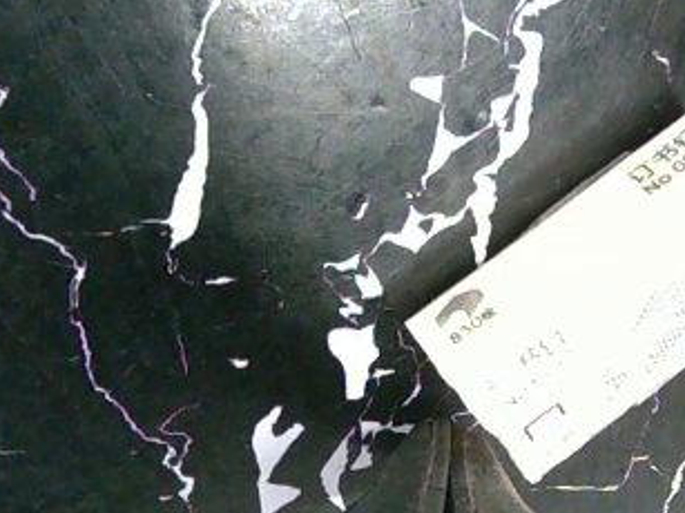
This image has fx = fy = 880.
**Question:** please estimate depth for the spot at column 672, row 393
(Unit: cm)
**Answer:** Along the camera's viewing axis, the spot at column 672, row 393 is 16.5 cm out.

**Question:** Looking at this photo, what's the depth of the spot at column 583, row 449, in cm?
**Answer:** The spot at column 583, row 449 is at a depth of 16.4 cm.

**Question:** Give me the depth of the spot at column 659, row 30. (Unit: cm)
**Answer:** Looking through the camera, the spot at column 659, row 30 is about 12.1 cm away.

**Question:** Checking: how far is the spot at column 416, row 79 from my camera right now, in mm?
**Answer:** The estimated depth of the spot at column 416, row 79 from the camera is 113 mm.

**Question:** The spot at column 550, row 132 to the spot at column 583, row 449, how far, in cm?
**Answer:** The estimated distance from the spot at column 583, row 449 to the spot at column 550, row 132 is 7.1 cm.

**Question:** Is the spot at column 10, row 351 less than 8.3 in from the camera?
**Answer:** yes

